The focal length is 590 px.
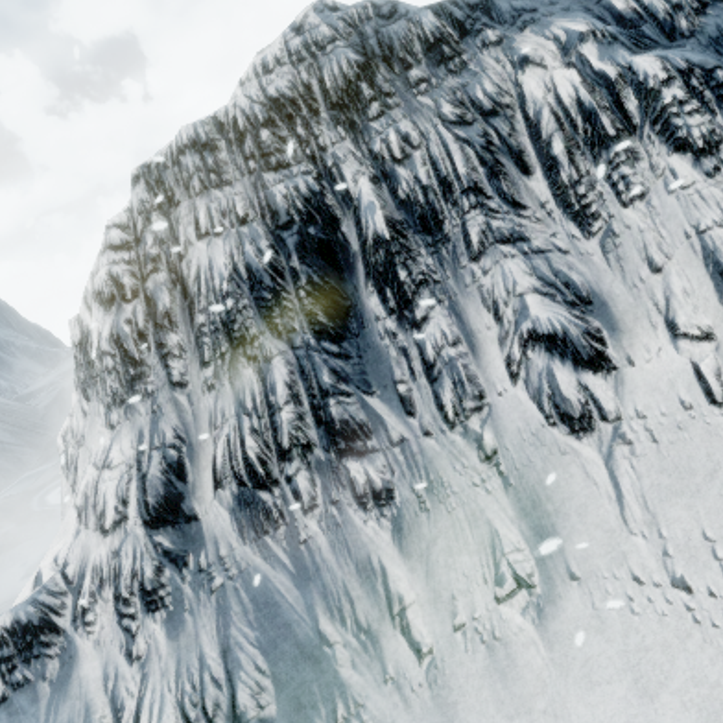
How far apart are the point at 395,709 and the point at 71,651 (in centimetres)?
261

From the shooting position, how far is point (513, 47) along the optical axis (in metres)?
6.15

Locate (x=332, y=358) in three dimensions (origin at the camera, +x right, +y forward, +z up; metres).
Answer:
(-0.27, 5.06, 0.01)

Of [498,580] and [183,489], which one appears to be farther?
[183,489]

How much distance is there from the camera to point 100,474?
5.14 metres

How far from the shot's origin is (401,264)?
524 centimetres

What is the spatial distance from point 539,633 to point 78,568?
3.73 metres

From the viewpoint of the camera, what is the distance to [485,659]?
3.61 metres

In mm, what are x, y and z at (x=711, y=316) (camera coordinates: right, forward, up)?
(2335, 4352, 285)

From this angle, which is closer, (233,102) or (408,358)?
(408,358)

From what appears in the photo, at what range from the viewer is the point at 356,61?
6.06m

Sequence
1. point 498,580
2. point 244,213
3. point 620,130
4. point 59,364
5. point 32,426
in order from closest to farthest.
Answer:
point 498,580, point 620,130, point 244,213, point 32,426, point 59,364

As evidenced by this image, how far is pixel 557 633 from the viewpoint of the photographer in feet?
11.8

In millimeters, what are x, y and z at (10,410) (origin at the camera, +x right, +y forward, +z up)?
(-20115, 31460, -2772)

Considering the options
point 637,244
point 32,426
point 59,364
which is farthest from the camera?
point 59,364

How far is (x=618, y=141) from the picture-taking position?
5102 millimetres

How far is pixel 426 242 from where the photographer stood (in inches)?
211

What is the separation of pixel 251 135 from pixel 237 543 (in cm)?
398

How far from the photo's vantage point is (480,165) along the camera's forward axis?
5413 mm

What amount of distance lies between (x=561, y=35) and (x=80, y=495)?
6.27 meters

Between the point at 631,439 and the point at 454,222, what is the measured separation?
91.4 inches

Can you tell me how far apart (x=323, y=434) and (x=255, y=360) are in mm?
948

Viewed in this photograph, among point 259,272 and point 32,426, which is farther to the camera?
point 32,426
